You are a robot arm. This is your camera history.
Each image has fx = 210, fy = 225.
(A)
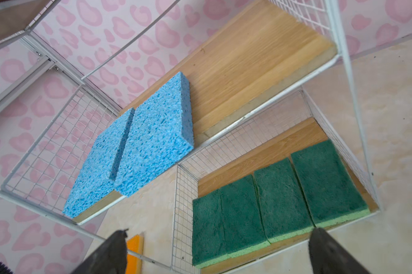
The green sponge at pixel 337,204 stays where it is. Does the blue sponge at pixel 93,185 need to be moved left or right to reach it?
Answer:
right
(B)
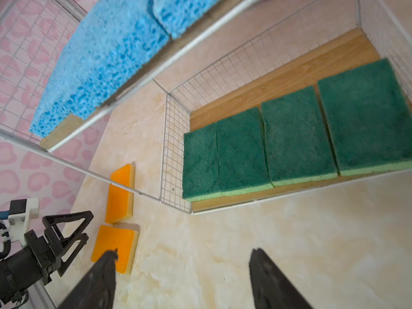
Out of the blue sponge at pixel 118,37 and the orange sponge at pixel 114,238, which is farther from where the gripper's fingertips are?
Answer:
orange sponge
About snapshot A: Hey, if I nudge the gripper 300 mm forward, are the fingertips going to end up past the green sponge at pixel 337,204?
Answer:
yep
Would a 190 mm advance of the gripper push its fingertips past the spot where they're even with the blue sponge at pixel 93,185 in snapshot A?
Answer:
yep
